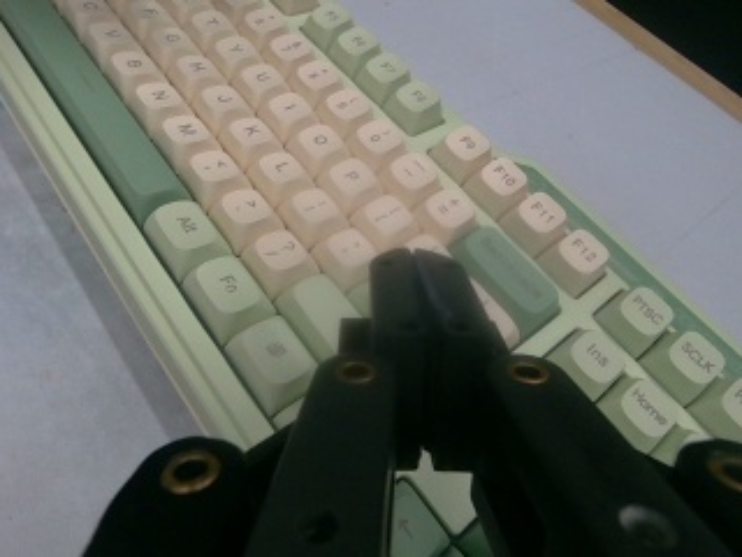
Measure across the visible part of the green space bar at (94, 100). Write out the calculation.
True size ≈ 1.7 cm
Endpoints: (68, 118), (113, 88)
Size in the image = sqrt((113 - 68)^2 + (118 - 88)^2) = 54 px
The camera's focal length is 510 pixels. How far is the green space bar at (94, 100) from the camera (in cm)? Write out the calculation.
Depth = focal length * true size / size in the image = 510 * 1.7 / 54 = 16.1 cm
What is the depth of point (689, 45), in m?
1.484
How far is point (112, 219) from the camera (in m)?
0.149
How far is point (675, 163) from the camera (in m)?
0.291
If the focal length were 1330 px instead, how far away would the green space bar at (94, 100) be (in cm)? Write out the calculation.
Depth = focal length * true size / size in the image = 1330 * 1.7 / 54 = 41.9 cm
